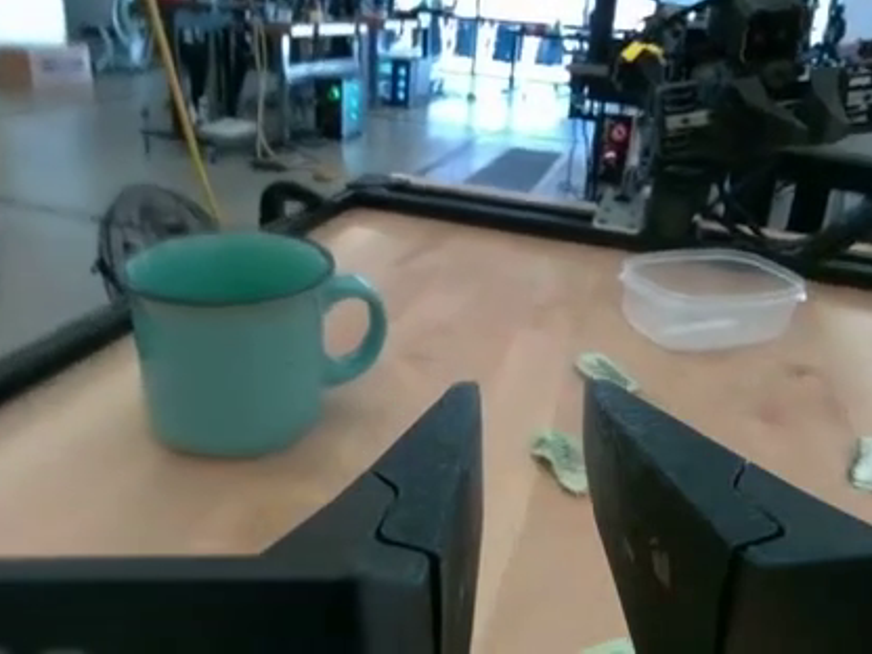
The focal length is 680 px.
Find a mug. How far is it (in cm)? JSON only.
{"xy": [260, 395], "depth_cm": 35.0}
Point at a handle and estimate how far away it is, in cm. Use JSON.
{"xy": [344, 288], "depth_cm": 39.1}
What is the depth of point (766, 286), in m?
0.599
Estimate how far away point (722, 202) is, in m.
0.744
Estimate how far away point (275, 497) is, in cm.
33.8
